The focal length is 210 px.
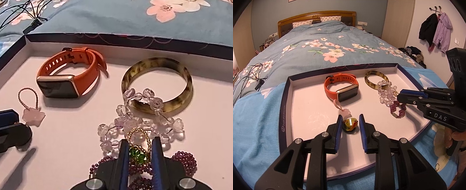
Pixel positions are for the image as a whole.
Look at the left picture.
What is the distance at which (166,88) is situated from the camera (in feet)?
0.57

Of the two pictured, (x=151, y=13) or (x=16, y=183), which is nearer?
(x=16, y=183)

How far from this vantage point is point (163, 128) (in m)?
0.14

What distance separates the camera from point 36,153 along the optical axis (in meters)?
0.16

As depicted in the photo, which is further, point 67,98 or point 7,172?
point 67,98

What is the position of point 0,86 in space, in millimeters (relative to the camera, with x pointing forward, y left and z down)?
(237, 153, -11)

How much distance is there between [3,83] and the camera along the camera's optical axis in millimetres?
242

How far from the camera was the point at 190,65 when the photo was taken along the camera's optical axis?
17.5 centimetres

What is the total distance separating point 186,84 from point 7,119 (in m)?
0.16

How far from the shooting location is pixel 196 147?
132 mm

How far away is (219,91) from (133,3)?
0.32 m

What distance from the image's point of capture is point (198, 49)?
0.17 metres

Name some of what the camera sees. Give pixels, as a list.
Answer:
- bangle (157, 89)
- green ring (138, 153)
- purple bracelet (138, 184)

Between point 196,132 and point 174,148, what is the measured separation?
0.02 m

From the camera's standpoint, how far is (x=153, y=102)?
0.497 ft

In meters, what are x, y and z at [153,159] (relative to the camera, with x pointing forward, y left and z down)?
(0.101, -0.019, 0.033)

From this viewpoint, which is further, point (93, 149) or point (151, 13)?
point (151, 13)

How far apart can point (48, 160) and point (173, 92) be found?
4.65 inches
